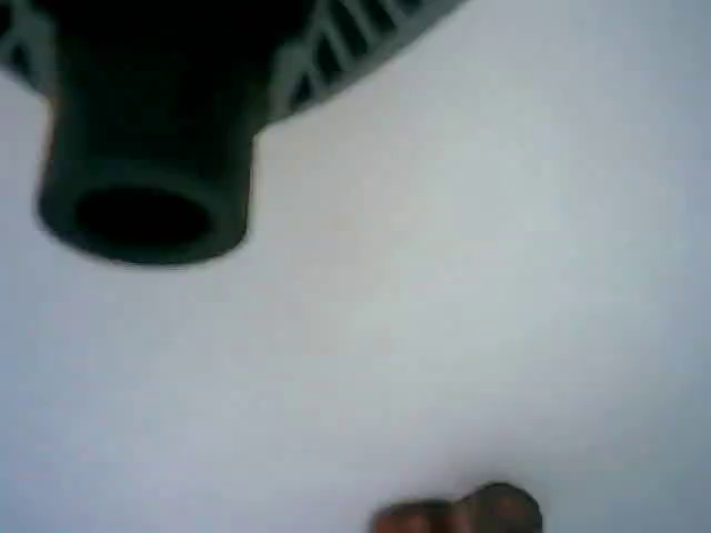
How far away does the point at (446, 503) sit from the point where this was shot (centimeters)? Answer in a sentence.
Along the camera's viewing axis, the point at (446, 503) is 17.8 cm out.

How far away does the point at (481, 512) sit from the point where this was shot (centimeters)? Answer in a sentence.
Along the camera's viewing axis, the point at (481, 512) is 17.4 cm out.

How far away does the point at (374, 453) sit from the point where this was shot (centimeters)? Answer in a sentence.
Along the camera's viewing axis, the point at (374, 453) is 18.9 cm out.

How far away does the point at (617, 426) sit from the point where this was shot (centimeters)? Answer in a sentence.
Along the camera's viewing axis, the point at (617, 426) is 19.4 cm out.

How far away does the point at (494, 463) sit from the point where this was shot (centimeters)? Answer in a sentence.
Along the camera's viewing axis, the point at (494, 463) is 18.7 cm out.

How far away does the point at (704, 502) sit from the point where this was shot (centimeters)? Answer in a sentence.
Along the camera's viewing axis, the point at (704, 502) is 17.8 cm out.

